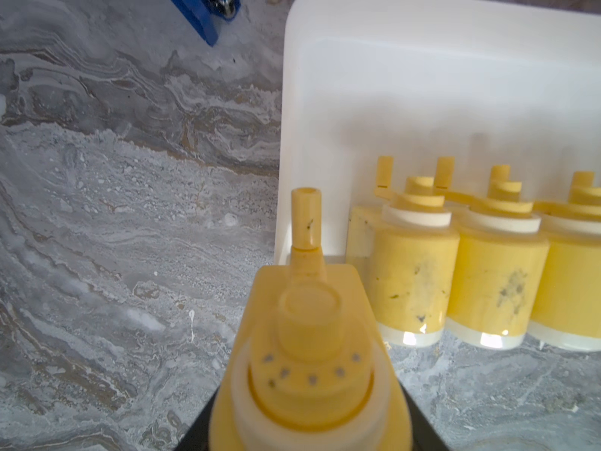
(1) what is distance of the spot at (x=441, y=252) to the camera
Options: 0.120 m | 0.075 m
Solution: 0.120 m
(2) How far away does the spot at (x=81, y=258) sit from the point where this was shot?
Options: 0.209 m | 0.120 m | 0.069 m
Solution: 0.209 m
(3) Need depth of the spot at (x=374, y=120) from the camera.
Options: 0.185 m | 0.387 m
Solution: 0.185 m
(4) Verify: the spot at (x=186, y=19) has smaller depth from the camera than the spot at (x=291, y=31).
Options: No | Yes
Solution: No
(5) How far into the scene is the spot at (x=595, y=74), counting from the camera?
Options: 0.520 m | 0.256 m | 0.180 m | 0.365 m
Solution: 0.180 m
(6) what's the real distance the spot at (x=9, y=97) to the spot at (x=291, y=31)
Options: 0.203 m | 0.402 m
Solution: 0.203 m
